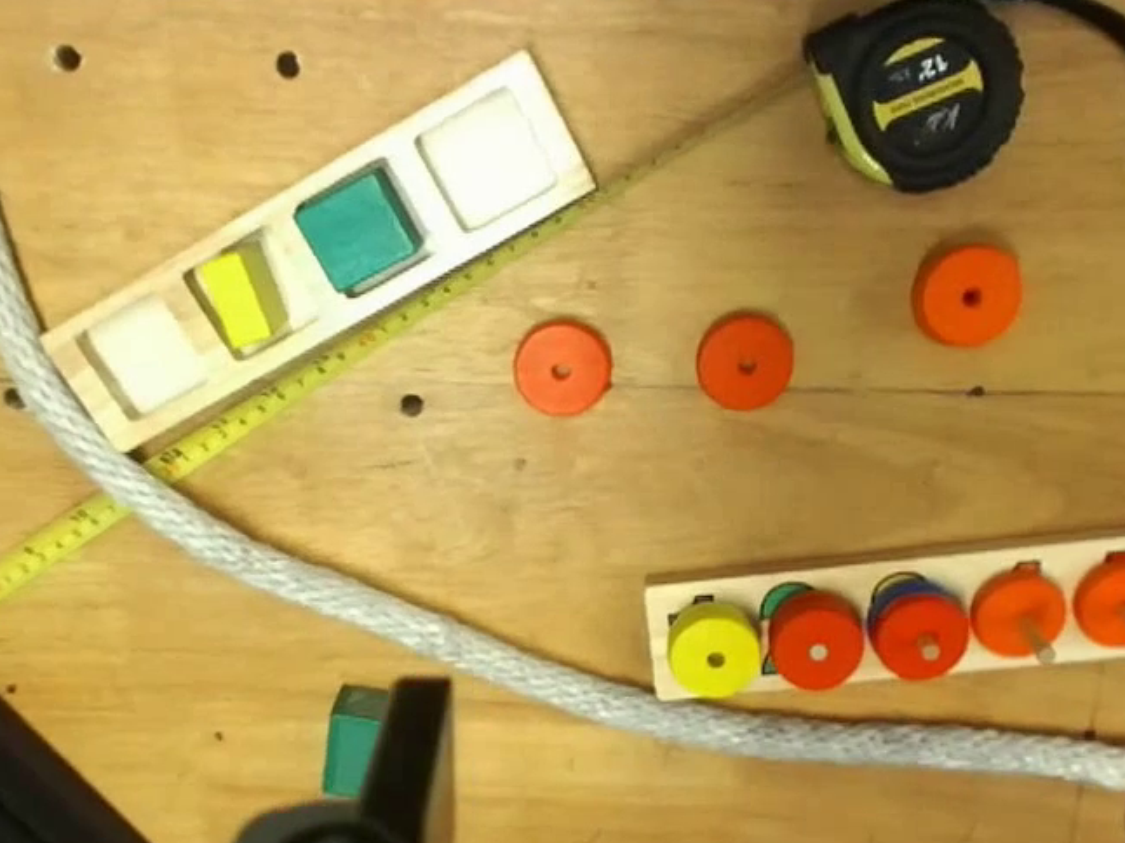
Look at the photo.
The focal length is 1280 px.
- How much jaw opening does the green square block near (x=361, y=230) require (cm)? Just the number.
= 3.8
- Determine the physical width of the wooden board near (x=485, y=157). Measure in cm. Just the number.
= 5.4
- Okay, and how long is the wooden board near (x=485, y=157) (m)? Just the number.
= 0.212
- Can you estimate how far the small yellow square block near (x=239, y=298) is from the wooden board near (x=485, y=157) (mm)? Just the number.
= 103
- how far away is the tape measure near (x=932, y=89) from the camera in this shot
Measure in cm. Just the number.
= 42.1
